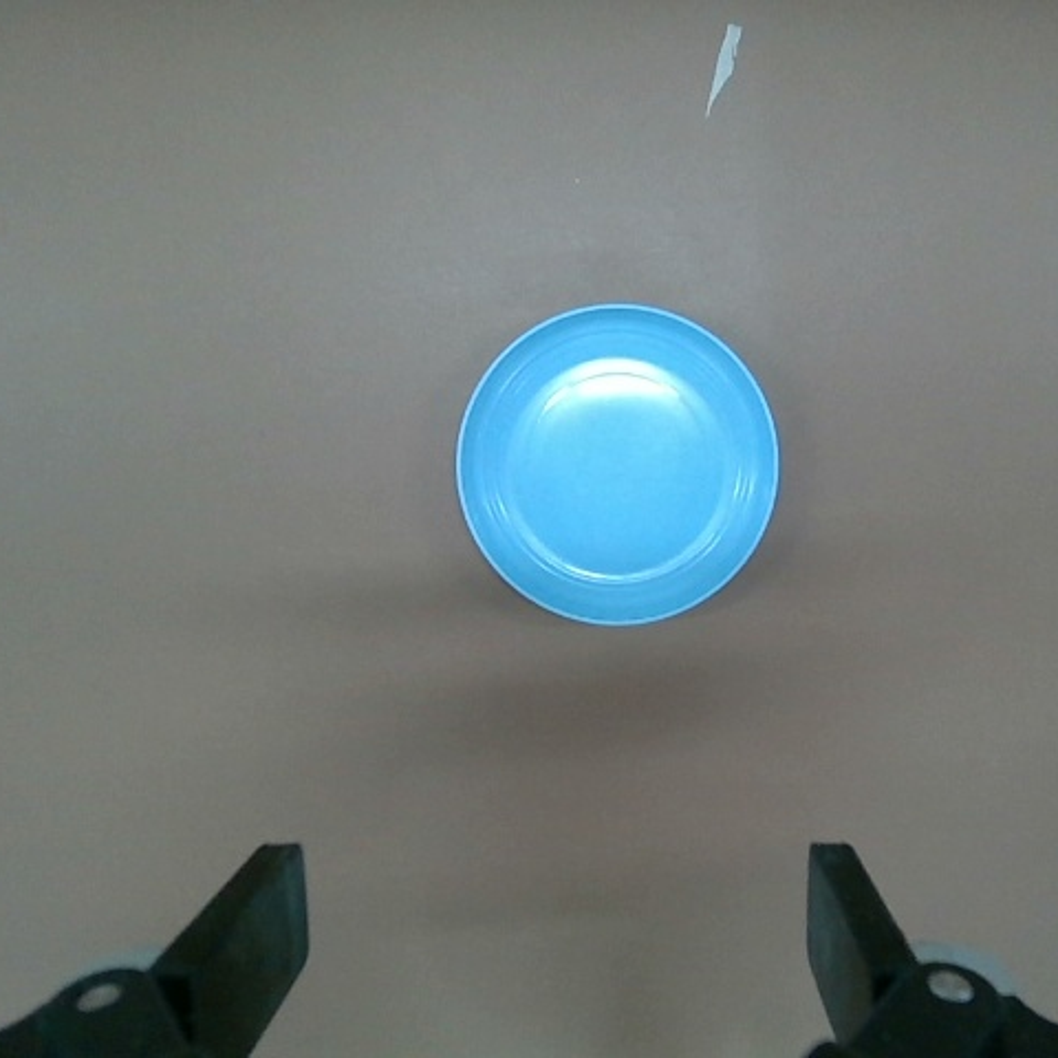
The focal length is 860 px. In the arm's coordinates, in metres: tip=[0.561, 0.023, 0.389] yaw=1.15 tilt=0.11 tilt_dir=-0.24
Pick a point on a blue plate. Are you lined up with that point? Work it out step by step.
Blue plate: pixel (618, 439)
Where the gripper would land: (584, 520)
Gap right in the picture ≈ 0.022 m
Gap up in the picture ≈ 0.051 m
Picture right, in the arm's axes = (cos(yaw), sin(yaw)) = (cos(1.15), sin(1.15)) = (0.408, 0.913)
Picture up, in the arm's axes = (-sin(yaw), cos(yaw)) = (-0.913, 0.408)
Move = gap right * picture right + gap up * picture up = 0.022 * (0.408, 0.913) + 0.051 * (-0.913, 0.408) = (-0.038, 0.041) m
Target = tip + move = (0.561, 0.023) + (-0.038, 0.041) = (0.523, 0.064) m
Distance to move = sqrt((-0.038)^2 + 0.041^2) = 0.056 m
Lined up (within 0.02 m)? 0.056 >= 0.02, so no
